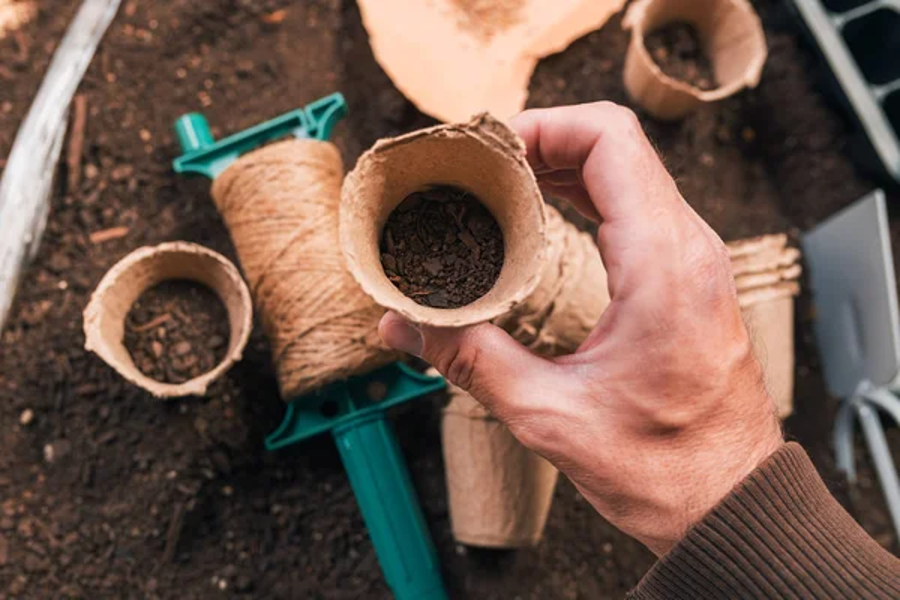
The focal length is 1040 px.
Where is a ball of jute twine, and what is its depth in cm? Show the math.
Location: (299, 263)
Opposite edges: (266, 149), (335, 380)
Apparent size = √((335 - 266)² + (380 - 149)²) = 241 px
Actual size ≈ 9.7 cm
Distance from the camera = focal length · actual size / apparent size = 1040 · 9.7 / 241 = 41.9 cm
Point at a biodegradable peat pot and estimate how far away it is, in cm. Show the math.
Location: (461, 168)
Opposite edges: (341, 204), (546, 218)
Apparent size = √((546 - 341)² + (218 - 204)²) = 205 px
Actual size ≈ 6.1 cm
Distance from the camera = focal length · actual size / apparent size = 1040 · 6.1 / 205 = 30.9 cm
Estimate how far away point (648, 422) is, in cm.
31.9
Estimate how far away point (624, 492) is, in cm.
32.6
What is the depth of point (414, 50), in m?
0.48
